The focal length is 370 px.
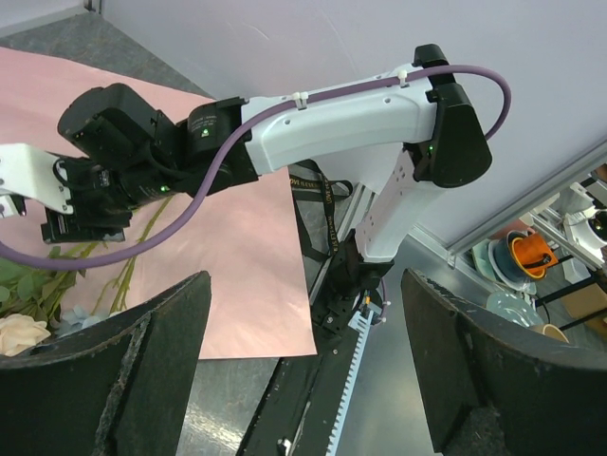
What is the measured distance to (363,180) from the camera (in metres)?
0.912

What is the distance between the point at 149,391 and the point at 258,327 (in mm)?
500

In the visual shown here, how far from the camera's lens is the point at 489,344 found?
0.252 ft

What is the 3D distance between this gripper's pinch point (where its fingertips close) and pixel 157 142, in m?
0.254

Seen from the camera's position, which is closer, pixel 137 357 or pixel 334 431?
pixel 137 357

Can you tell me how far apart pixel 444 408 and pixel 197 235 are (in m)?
0.562

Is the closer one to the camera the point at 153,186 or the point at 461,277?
the point at 153,186

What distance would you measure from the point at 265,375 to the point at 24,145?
1.357ft

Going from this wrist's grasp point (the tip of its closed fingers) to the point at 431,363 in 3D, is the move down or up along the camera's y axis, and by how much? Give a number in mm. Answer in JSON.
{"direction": "down", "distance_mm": 22}

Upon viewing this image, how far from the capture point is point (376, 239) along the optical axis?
0.536 metres

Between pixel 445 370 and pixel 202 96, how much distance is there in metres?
0.823

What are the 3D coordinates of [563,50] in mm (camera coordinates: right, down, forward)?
(419, -294, 602)

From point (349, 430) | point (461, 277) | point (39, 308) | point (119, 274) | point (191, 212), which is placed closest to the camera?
point (191, 212)

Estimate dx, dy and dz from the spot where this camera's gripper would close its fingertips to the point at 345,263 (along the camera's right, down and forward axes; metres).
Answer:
(0.067, 0.041, 0.512)

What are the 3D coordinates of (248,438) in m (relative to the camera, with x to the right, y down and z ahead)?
(-0.082, 0.280, 0.495)

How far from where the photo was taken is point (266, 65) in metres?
0.795

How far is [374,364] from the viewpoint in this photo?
65.4 cm

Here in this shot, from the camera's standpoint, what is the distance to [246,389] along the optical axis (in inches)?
20.75

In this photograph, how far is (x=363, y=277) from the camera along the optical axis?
0.601 metres

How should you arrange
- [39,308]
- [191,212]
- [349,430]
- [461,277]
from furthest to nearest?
[461,277], [349,430], [39,308], [191,212]

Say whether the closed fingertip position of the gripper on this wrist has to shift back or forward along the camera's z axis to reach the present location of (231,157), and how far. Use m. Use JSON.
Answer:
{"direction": "forward", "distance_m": 0.197}

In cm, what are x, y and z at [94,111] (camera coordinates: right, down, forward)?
(-17.7, -9.8, 30.3)

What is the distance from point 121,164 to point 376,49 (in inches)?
21.58

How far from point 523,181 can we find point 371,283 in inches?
16.86

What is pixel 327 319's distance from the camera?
64.3cm

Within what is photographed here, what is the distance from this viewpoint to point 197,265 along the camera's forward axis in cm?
58.6
